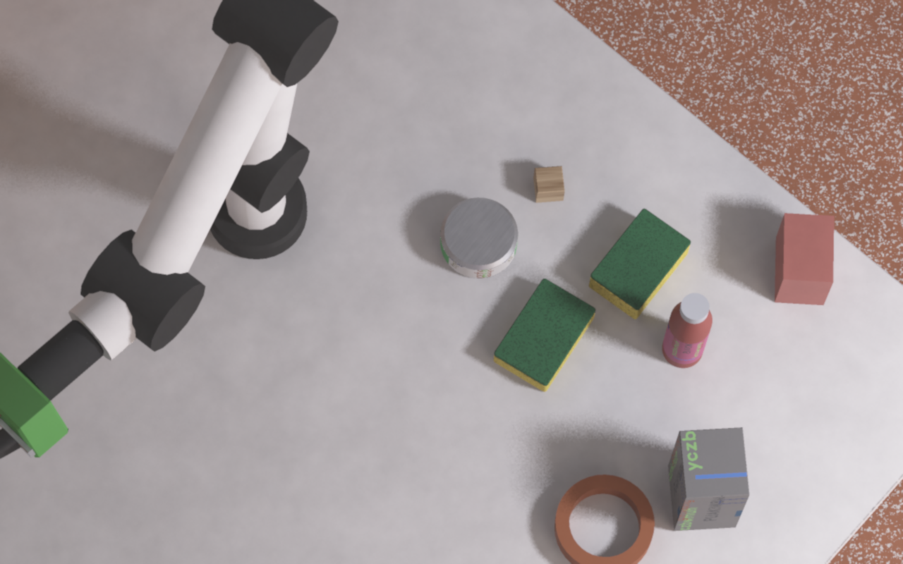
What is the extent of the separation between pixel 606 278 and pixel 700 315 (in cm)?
15.8

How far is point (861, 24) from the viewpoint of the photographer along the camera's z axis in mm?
4281

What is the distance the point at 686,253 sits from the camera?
3.257 metres

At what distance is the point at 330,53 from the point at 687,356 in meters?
0.540

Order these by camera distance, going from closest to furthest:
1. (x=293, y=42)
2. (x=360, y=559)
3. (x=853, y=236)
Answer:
1. (x=293, y=42)
2. (x=360, y=559)
3. (x=853, y=236)

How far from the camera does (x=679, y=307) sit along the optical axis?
10.249 ft

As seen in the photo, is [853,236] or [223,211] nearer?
[223,211]

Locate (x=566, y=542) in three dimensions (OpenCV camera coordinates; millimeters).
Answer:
(122, 276, 3130)

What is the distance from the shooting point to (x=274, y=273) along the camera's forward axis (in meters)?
3.251

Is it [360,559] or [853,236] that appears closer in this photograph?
[360,559]

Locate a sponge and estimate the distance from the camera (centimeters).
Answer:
[639,264], 322.4 centimeters

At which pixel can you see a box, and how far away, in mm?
(708,479), 3046 mm

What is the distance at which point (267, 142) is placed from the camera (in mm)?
3036

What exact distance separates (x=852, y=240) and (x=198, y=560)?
1.369 m

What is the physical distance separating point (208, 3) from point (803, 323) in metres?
0.762

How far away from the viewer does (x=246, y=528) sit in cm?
315.3

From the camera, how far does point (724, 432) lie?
3063 mm

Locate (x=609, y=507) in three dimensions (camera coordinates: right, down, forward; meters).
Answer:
(0.169, 0.242, 3.169)

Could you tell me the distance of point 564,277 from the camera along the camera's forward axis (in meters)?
3.256
